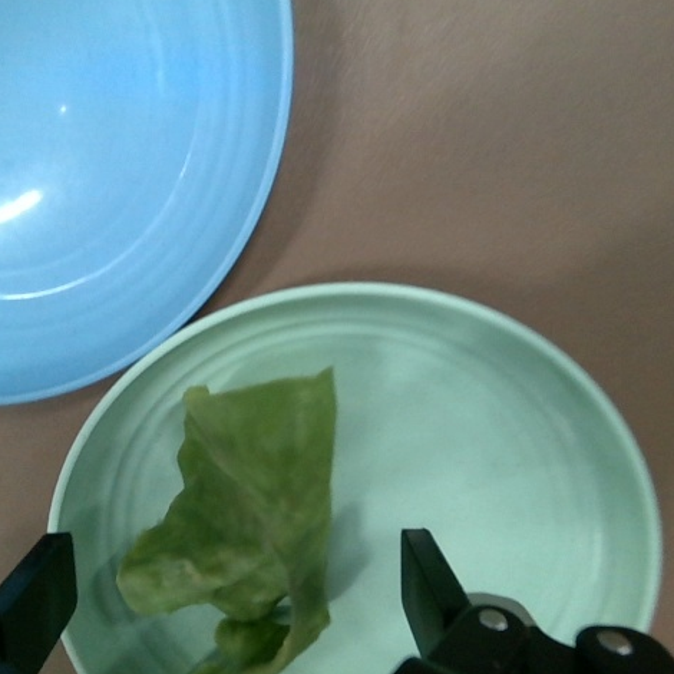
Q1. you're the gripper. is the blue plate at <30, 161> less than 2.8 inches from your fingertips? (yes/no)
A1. no

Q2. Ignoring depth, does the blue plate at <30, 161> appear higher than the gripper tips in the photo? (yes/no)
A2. yes

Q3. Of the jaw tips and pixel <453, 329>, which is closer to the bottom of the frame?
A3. the jaw tips

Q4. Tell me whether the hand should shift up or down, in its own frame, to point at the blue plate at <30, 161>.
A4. up

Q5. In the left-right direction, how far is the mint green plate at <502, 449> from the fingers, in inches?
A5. right 3.4 inches

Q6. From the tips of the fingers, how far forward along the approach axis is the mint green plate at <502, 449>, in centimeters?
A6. ~2.2 centimeters

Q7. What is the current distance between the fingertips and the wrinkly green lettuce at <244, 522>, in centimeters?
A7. ~0.5 centimeters

